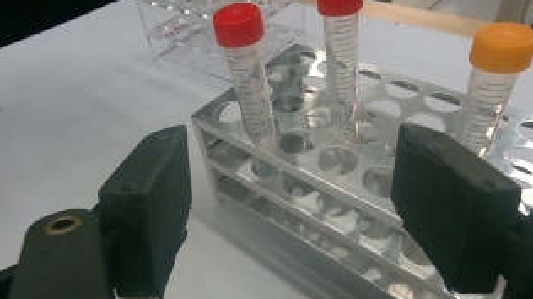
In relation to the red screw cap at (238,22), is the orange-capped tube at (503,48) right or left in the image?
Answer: right
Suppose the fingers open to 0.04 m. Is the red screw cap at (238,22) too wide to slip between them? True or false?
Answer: false
